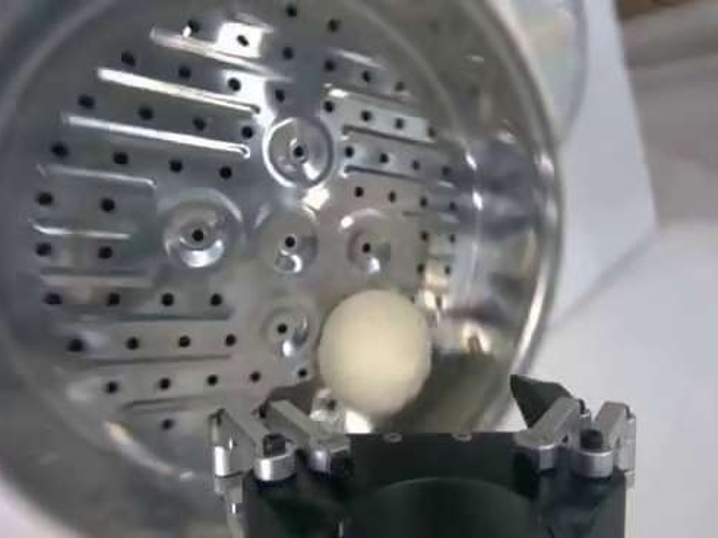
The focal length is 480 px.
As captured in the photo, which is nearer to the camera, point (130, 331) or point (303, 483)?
point (303, 483)

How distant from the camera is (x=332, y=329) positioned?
0.957 ft

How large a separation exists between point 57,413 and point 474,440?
0.20 metres

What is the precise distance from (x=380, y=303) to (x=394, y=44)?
0.16 meters

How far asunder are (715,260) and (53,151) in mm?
710

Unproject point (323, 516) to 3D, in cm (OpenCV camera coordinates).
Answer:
(-0.9, 6.7, 12.9)

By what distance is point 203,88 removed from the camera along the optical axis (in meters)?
0.25

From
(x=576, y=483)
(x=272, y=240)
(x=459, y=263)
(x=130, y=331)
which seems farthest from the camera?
(x=459, y=263)

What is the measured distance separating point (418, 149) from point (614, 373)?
38.4cm

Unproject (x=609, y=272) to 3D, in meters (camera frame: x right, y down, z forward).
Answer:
(0.354, 0.005, 0.656)

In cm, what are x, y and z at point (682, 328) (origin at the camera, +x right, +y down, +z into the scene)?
(38.0, 7.0, 53.5)

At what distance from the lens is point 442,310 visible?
331 millimetres

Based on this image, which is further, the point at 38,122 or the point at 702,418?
the point at 702,418

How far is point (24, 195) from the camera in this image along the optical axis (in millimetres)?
220

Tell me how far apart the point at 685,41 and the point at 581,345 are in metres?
0.90

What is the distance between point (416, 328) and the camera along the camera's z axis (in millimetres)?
296

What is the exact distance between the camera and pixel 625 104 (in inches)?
24.59

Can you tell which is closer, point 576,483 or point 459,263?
point 576,483

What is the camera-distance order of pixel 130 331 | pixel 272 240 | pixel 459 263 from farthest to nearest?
1. pixel 459 263
2. pixel 272 240
3. pixel 130 331

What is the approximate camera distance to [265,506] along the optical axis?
0.436 feet

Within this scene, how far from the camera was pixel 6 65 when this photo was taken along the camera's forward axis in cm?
19.4

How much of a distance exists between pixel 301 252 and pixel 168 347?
0.09 metres

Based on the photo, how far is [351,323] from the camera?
28.8 cm
